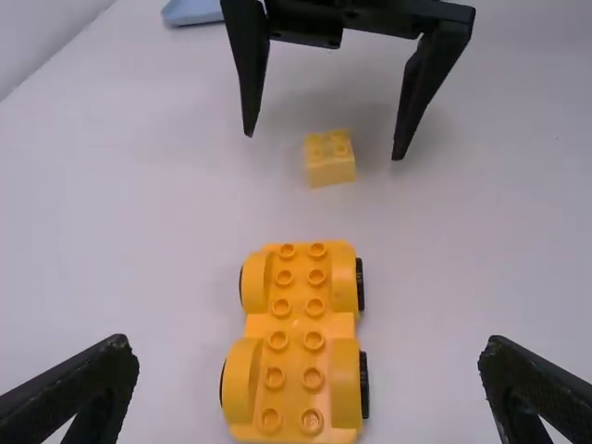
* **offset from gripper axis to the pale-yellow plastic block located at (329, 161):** Right by 0.016 m and up by 0.007 m
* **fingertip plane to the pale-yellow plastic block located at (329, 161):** 0.157 m
